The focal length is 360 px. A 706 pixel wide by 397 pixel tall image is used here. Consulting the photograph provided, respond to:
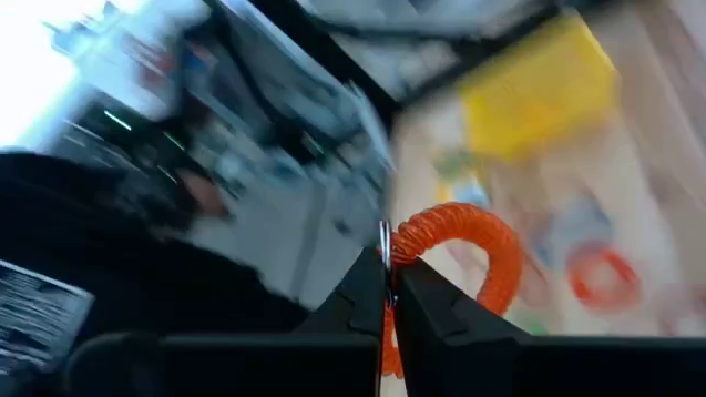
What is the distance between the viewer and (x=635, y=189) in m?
0.331

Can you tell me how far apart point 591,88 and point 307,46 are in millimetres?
398

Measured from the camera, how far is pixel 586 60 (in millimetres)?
421

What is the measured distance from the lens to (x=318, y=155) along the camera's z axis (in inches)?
31.79

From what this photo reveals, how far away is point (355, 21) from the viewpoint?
54.6cm

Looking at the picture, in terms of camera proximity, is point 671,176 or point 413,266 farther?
point 671,176

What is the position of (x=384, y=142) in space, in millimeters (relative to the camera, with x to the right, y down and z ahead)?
(55, -98, 634)

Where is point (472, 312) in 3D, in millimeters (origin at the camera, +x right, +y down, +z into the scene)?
(22, 21, 65)

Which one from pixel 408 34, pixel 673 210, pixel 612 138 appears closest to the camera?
pixel 673 210

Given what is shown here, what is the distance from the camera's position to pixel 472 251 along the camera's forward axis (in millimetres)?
429

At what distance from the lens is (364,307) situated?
67 mm

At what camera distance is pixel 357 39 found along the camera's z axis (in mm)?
562

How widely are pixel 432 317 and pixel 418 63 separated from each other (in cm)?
69.7

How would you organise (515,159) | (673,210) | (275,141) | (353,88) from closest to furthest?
(673,210), (515,159), (353,88), (275,141)

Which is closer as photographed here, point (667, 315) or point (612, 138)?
point (667, 315)

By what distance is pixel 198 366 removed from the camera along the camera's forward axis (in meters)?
0.035

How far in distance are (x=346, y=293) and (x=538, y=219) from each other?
14.67 inches

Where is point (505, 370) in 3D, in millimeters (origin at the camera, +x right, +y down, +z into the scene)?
(16, 18, 38)

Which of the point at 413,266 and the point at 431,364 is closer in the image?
the point at 431,364

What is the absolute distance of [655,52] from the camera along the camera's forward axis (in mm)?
384

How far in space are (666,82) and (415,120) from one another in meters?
0.362

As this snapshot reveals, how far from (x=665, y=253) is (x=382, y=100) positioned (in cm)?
47.0

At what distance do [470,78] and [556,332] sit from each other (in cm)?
40.3
